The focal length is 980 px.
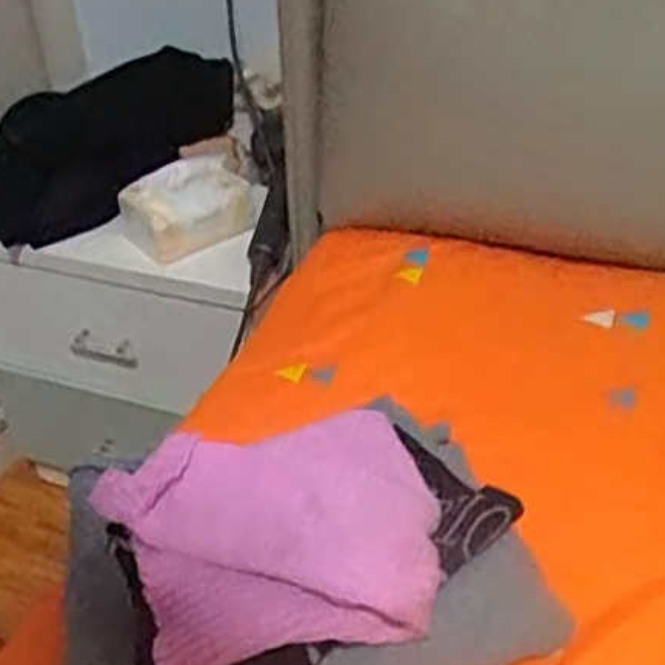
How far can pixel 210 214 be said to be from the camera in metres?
1.11

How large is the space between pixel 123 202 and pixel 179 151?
0.11 m

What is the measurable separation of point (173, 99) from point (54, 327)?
324 millimetres

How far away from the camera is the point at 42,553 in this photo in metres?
1.33

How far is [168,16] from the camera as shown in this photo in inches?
49.06

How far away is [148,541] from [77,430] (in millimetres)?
762

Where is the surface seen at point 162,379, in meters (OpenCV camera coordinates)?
(-0.203, 0.056, 1.166)

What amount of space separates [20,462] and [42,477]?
0.04 m

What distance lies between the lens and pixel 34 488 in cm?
140.0

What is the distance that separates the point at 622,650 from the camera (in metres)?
0.60

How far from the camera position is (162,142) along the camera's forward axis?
1.24m

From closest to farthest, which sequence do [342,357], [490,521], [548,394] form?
[490,521] < [548,394] < [342,357]

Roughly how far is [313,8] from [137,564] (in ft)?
1.84

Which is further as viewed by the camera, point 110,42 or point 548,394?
point 110,42

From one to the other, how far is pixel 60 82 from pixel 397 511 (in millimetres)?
974

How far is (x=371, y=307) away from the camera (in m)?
0.99

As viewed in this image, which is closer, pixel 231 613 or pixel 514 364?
pixel 231 613

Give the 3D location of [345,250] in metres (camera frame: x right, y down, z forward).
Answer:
(0.013, -0.084, 1.002)

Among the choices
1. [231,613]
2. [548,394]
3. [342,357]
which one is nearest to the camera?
[231,613]

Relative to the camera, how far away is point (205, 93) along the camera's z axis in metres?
1.24

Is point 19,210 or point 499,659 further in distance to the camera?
point 19,210

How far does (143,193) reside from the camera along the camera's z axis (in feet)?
3.69

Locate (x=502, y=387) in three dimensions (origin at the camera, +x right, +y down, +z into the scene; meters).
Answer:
(0.160, 0.052, 0.933)
